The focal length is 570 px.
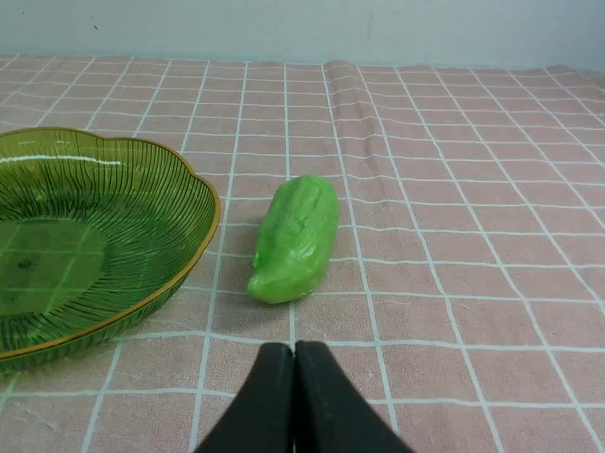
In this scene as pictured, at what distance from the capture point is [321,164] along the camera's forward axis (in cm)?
49.2

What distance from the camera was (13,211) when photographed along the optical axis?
39.5 centimetres

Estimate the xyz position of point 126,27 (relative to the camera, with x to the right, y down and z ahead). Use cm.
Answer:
(-20.6, -23.4, 67.0)

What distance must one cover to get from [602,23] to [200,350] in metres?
0.63

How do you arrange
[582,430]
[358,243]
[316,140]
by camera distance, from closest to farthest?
1. [582,430]
2. [358,243]
3. [316,140]

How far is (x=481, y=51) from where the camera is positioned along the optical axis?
703 millimetres

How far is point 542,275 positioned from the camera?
38.2 cm

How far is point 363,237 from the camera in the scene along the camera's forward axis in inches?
15.86

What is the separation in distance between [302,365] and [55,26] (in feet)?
2.25

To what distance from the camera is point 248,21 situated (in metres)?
0.67

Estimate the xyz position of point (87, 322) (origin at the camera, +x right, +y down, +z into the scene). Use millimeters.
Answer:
(-120, 54, 314)

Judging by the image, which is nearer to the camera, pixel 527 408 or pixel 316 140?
pixel 527 408

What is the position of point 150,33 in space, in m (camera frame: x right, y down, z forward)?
(-0.180, -0.228, 0.674)

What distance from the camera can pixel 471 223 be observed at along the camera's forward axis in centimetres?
43.0

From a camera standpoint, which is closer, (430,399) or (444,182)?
(430,399)

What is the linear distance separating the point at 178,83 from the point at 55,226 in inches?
11.43

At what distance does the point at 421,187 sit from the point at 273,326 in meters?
0.21

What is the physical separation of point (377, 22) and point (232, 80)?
0.600 feet

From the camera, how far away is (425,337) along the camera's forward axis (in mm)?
324

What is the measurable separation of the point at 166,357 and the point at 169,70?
451mm

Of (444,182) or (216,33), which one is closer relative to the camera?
(444,182)

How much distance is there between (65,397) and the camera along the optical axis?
27.0cm

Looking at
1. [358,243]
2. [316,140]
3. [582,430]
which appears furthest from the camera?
[316,140]
